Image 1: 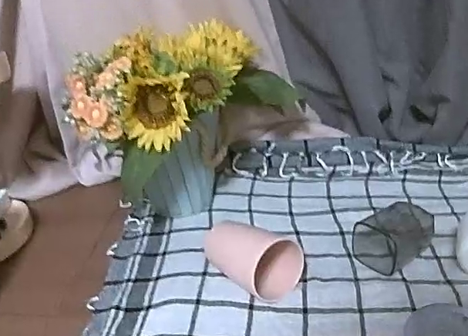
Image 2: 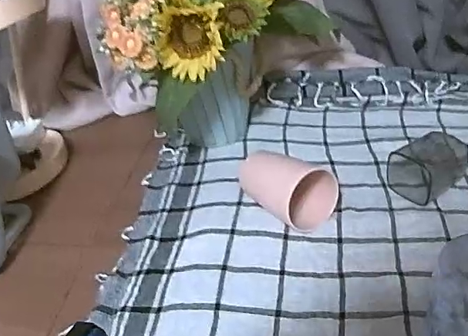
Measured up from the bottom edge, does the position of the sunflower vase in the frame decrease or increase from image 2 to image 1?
decrease
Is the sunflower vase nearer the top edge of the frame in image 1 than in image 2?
no
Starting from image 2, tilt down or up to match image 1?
up
